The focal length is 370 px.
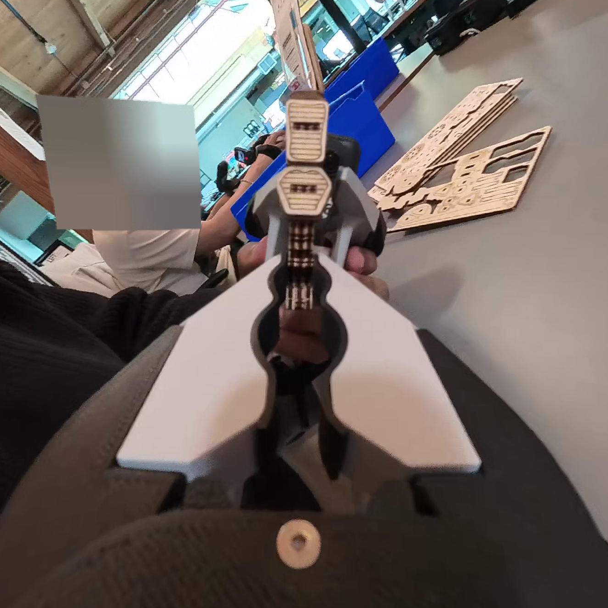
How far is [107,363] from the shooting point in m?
0.302

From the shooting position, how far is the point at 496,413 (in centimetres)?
7.4

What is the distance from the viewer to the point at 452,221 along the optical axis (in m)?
0.305

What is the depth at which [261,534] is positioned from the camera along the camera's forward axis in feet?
0.172

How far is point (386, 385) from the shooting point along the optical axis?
0.260ft

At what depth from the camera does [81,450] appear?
0.218 feet

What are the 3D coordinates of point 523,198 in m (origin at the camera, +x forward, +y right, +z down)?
(0.260, 0.155, -0.075)

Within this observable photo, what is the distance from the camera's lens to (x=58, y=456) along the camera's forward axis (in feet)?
0.215

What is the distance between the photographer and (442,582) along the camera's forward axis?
4.8cm

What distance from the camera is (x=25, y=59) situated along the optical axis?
4.141m

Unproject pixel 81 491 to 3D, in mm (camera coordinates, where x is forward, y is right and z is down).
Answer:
(61, -36, 30)

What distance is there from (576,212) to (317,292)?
0.186 meters

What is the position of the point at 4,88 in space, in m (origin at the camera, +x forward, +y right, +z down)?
(3.865, -3.223, -2.339)

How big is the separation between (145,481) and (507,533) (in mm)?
57
